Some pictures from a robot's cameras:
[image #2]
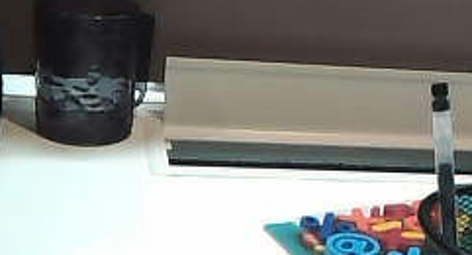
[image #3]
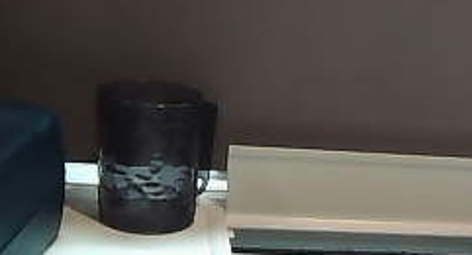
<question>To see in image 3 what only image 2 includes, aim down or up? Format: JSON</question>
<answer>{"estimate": "down"}</answer>
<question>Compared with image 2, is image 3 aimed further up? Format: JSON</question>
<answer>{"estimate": "yes"}</answer>
